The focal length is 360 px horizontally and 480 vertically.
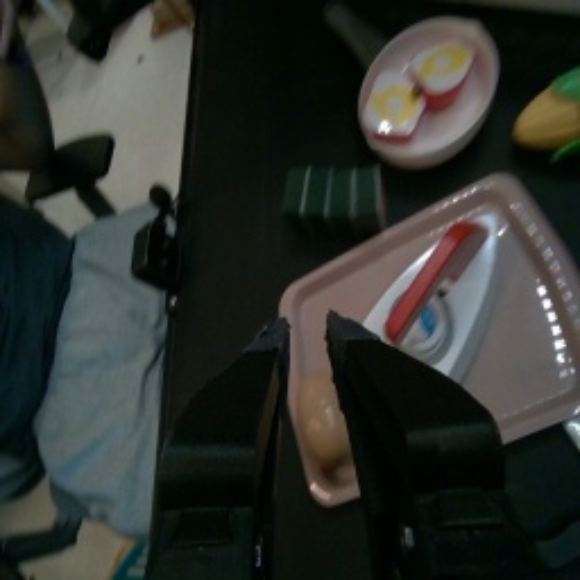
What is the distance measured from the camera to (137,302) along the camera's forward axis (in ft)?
1.854

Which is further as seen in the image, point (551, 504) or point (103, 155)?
point (103, 155)

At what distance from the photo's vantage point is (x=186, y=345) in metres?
0.382

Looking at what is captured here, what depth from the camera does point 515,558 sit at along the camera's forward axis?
63 millimetres

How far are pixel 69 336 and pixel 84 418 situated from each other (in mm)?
111

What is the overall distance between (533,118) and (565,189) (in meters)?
0.048

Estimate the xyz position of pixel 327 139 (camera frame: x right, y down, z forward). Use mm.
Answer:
(40, -125, 396)

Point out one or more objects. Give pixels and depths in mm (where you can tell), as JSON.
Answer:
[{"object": "egg", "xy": [316, 424], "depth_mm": 261}, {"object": "iron", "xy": [436, 297]}]

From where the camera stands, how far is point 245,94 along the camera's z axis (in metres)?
0.480

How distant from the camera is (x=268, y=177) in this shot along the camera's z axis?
413 mm

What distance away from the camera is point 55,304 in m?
0.587

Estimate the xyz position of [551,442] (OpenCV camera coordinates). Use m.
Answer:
(0.171, 0.076, 0.232)

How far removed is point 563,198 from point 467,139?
0.080m

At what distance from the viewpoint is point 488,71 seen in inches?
12.26

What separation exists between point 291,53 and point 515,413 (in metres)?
0.406

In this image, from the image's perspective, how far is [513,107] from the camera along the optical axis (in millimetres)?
315

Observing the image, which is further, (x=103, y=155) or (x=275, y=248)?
(x=103, y=155)

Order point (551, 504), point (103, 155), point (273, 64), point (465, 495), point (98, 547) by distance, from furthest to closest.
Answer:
point (98, 547) > point (103, 155) > point (273, 64) > point (551, 504) > point (465, 495)
